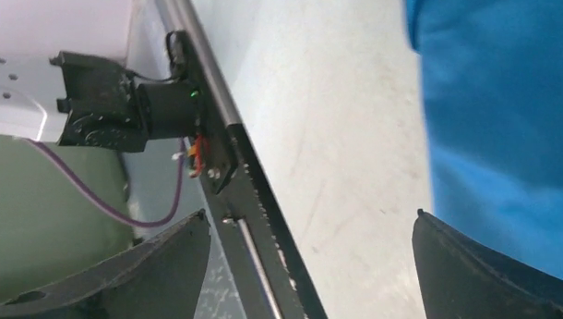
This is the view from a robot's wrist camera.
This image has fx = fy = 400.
Query: What's the z-distance of point column 101, row 70 from the camera (cm)?
Result: 40 centimeters
Query: What's the z-distance of point column 65, row 59 from the camera (cm)?
Result: 38 centimeters
Query: What's the z-distance of point column 24, row 172 from the camera (cm)?
Result: 141 centimeters
Query: What's the z-distance of point column 233, row 180 from the camera (cm)?
Result: 44 centimeters
Query: What's the z-distance of point column 485, row 157 from the camera (cm)?
Result: 17 centimeters
Query: What's the z-distance of point column 257, row 33 from the camera (cm)?
Result: 36 centimeters
Query: Range to point column 545, row 128 (cm)?
Result: 15 centimeters
Query: Estimate the real-world distance between point column 545, row 128 and point column 65, row 59. [cm]
Result: 39 centimeters
